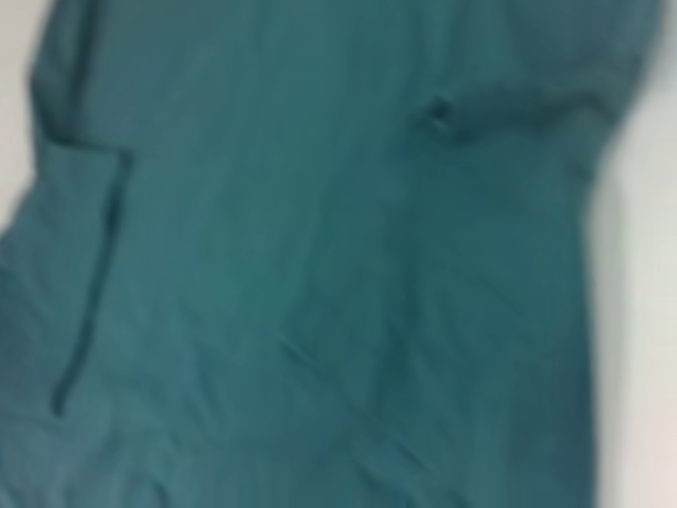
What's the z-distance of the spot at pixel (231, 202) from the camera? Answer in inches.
The distance from the camera to the spot at pixel (231, 202) is 16.1 in.
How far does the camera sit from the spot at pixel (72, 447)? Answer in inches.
The range from the camera to the spot at pixel (72, 447) is 17.1 in.
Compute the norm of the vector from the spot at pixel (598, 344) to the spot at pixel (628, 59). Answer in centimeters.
The 3D distance between the spot at pixel (598, 344) and the spot at pixel (628, 59) comes to 13.2 cm.
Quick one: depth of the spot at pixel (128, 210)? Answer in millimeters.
From where the picture was taken, the spot at pixel (128, 210) is about 466 mm away.
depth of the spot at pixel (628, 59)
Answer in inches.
The spot at pixel (628, 59) has a depth from the camera of 11.8 in.
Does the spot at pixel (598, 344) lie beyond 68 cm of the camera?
No.
